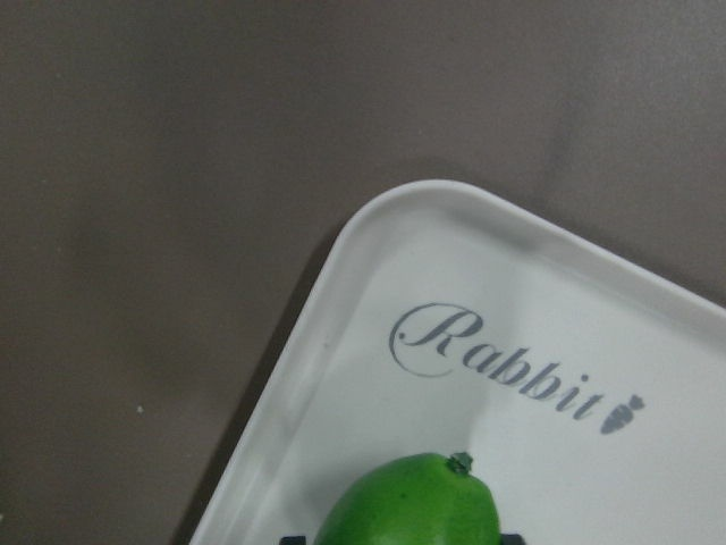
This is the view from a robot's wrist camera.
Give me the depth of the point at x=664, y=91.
The depth of the point at x=664, y=91 is 7.0 inches.
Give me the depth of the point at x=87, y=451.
The depth of the point at x=87, y=451 is 7.2 inches.
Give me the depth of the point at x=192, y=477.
The depth of the point at x=192, y=477 is 7.2 inches.
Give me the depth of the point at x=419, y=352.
The depth of the point at x=419, y=352 is 7.1 inches.
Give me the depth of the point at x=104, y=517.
The depth of the point at x=104, y=517 is 7.2 inches.
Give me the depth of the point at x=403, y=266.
The depth of the point at x=403, y=266 is 7.0 inches.
